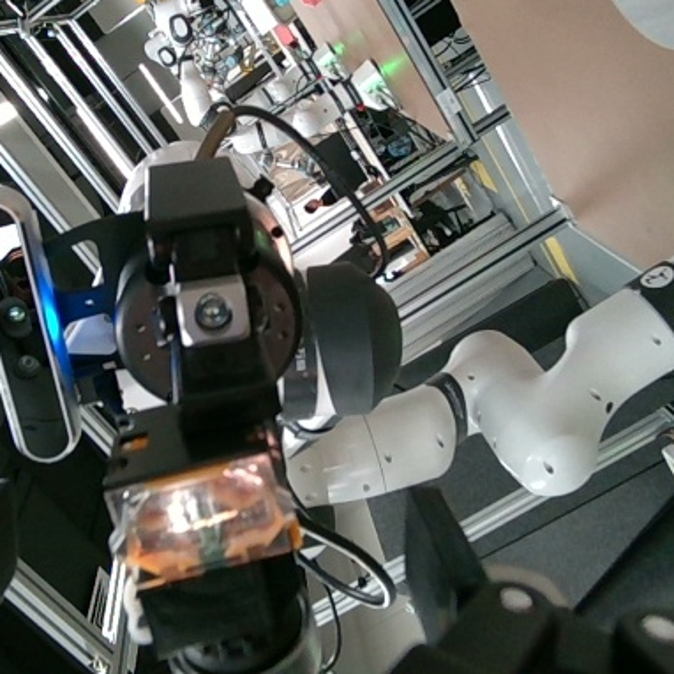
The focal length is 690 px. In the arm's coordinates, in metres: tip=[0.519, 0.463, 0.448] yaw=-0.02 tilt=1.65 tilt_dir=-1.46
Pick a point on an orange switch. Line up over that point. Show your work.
Orange switch: pixel (205, 526)
Spot straight below the gripper: right of the picture
Error right in the picture ≈ 0.031 m, ignoring height (the point only appears left of the landing spot because of the viewpoint)
Error up in the picture ≈ -0.047 m
Picture right, in the arm's axes = (cos(yaw), sin(yaw)) = (cos(-0.02), sin(-0.02)) = (1.000, -0.020)
Picture up, in the arm's axes = (-sin(yaw), cos(yaw)) = (0.020, 1.000)
Move = error right × picture right + error up × picture up = 0.031 × (1.000, -0.020) + (-0.047) × (0.020, 1.000) = (0.030, -0.048) m
Goal = tip + move = (0.519, 0.463) + (0.030, -0.048) = (0.549, 0.415) m
Distance to move = √(0.030² + (-0.048)²) = 0.057 m
Lined up to begin with (within 0.02 m)? 0.057 ≥ 0.02, so no
